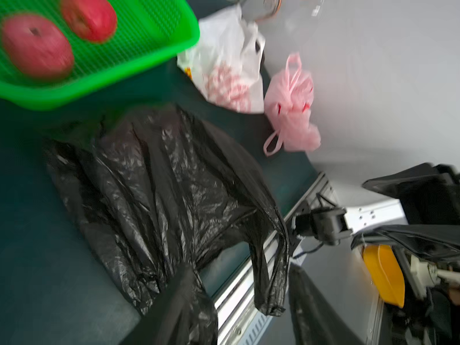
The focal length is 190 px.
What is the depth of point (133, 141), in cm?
29.0
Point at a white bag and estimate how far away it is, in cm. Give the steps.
Pixel: (220, 63)
Endpoints: (177, 57), (261, 59)
Span in the image = √((261 - 177)² + (59 - 57)²) = 84 px
Actual span ≈ 22.5 cm
Distance from the camera = focal length · actual span / span in the image = 190 · 22.5 / 84 = 50.9 cm
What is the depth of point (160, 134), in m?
0.324
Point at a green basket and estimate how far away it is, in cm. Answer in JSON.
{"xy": [157, 31], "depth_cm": 44.4}
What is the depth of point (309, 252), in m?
0.594
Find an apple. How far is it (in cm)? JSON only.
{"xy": [90, 17], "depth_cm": 31.0}
